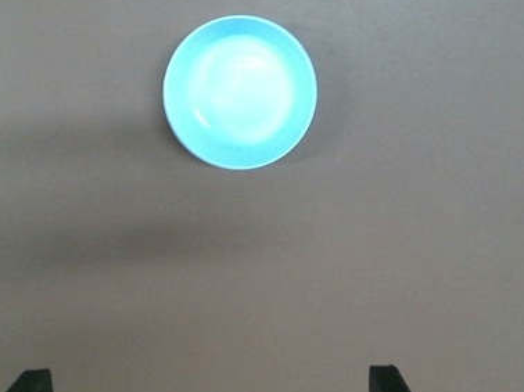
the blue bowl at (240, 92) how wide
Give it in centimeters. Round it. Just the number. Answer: 12
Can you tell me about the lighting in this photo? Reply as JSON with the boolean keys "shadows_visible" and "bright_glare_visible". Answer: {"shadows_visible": true, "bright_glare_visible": true}
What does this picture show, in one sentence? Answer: A round, light blue dish sits on a plain grey-brown surface, with two dark gripper tips poking in at the bottom edge.
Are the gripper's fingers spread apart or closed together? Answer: Spread apart
